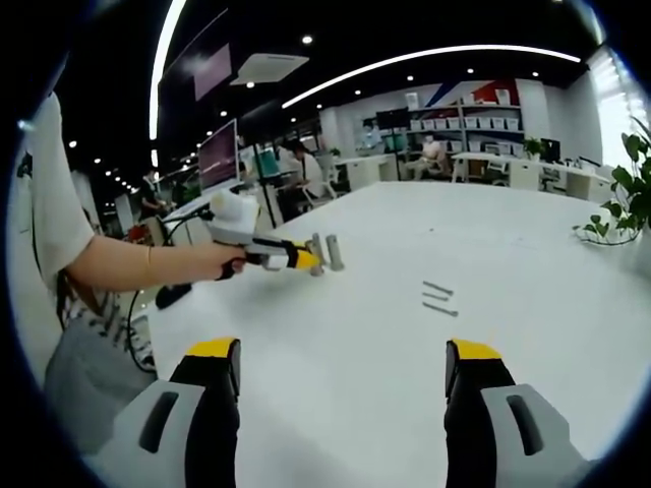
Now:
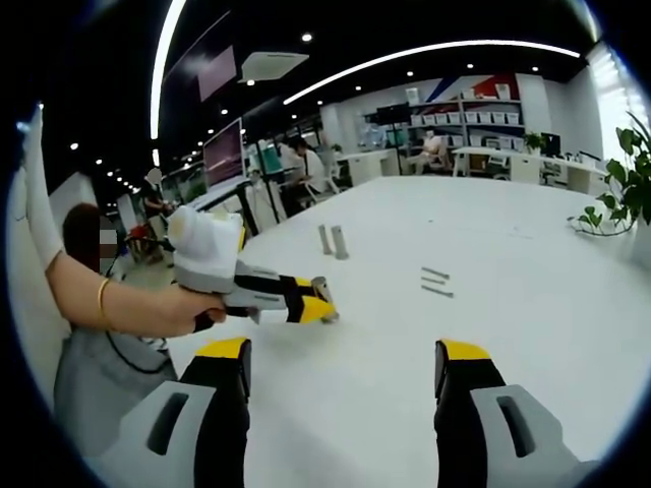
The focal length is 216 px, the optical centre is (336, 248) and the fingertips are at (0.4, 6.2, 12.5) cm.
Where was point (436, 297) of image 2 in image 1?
[439, 316]
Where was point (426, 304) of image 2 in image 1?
[428, 322]
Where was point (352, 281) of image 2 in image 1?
[349, 292]
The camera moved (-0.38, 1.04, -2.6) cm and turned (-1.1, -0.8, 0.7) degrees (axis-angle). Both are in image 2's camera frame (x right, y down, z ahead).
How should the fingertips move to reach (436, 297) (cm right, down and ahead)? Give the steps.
In image 1: (439, 316)
Lens distortion: too large to triangulate
Depth ≈ 26.9 cm
Right of the camera ≈ 13.8 cm
Down from the camera ≈ 6.8 cm
Offset = (right, down, depth) - fingertips = (13.8, 6.8, 26.9) - (0.4, 6.2, 12.5) = (13.4, 0.6, 14.4) cm
Between the fingers? no
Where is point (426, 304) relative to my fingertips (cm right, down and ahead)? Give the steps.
In image 1: (428, 322)
Lens distortion: too large to triangulate
Depth ≈ 26.4 cm
Right of the camera ≈ 12.0 cm
Down from the camera ≈ 7.5 cm
Offset = (right, down, depth) - fingertips = (12.0, 7.5, 26.4) - (0.4, 6.2, 12.5) = (11.6, 1.3, 13.9) cm
Between the fingers? no
